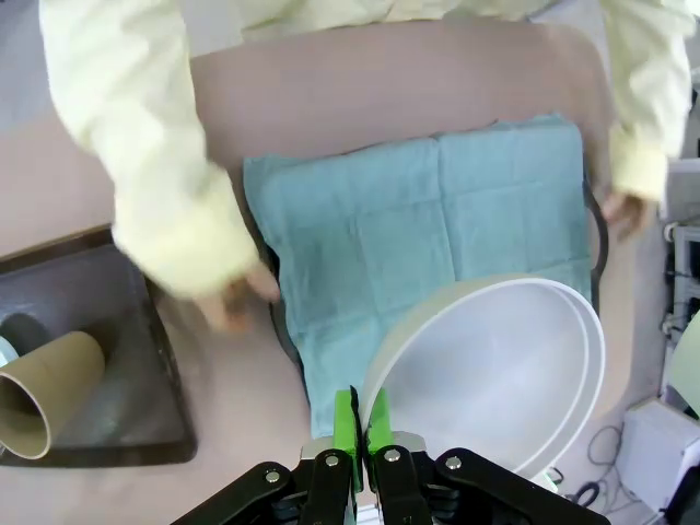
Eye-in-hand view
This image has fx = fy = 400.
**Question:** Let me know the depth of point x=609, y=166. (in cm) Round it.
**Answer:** 46

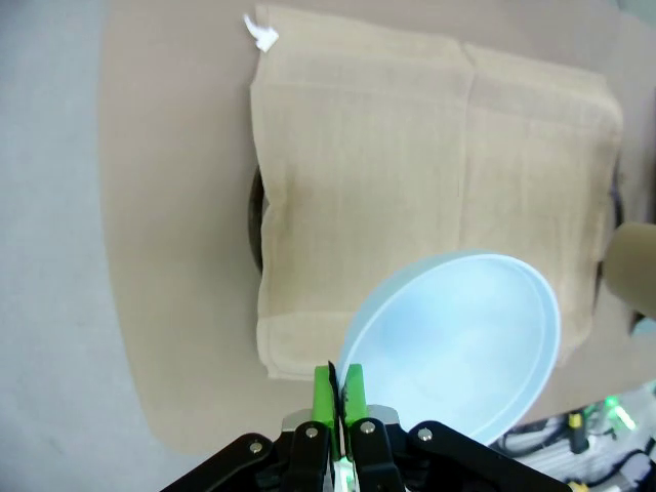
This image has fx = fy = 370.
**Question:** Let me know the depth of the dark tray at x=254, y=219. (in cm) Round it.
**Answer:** 31

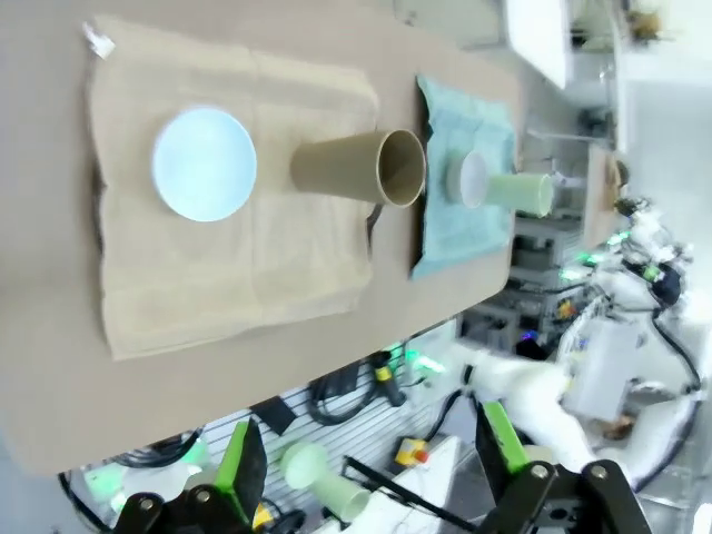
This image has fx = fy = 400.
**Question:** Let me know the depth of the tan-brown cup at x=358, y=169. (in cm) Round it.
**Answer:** 41

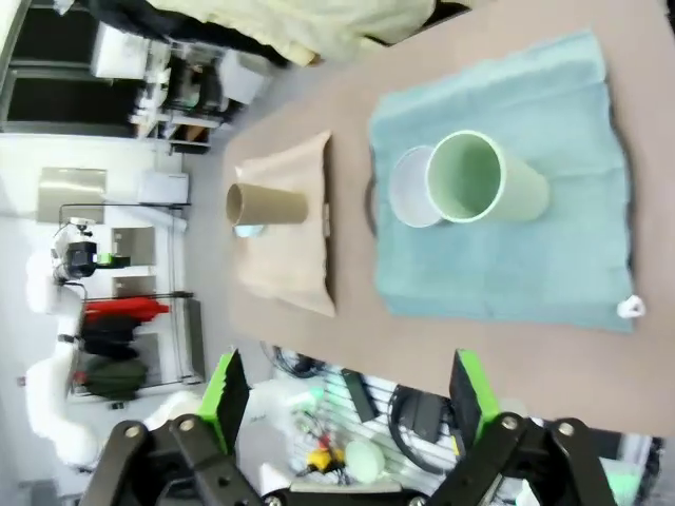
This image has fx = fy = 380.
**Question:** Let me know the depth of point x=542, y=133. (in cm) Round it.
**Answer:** 41

